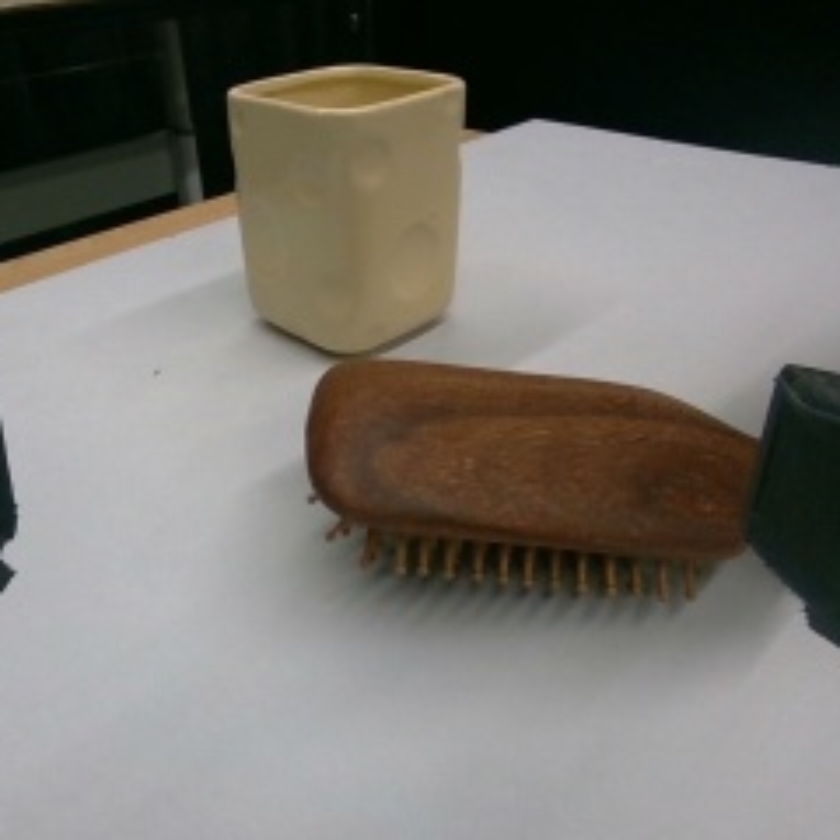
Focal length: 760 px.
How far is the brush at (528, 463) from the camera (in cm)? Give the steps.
Actual size ~ 6.3 cm
Edge pixels: (516, 581), (538, 376)
Size in the image = sqrt((538 - 516)**2 + (581 - 376)**2) = 206 px
Distance = focal length * actual size / size in the image = 760 * 6.3 / 206 = 23.2 cm
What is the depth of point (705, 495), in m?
0.204
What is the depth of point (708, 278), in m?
0.403
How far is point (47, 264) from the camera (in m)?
0.509
